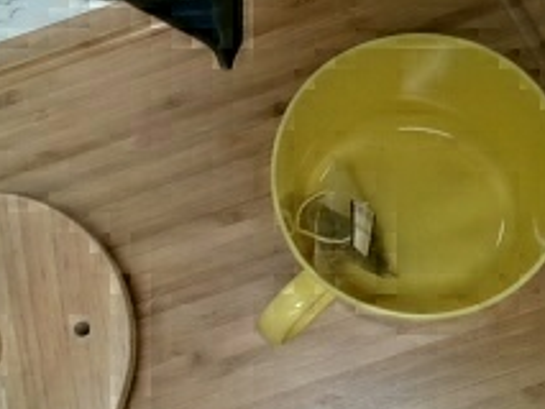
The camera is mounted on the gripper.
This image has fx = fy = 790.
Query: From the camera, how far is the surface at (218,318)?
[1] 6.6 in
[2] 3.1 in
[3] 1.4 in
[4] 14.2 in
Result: [4]
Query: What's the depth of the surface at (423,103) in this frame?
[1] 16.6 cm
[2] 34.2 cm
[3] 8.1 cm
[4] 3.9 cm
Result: [2]
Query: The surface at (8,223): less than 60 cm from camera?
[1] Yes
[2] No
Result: [1]
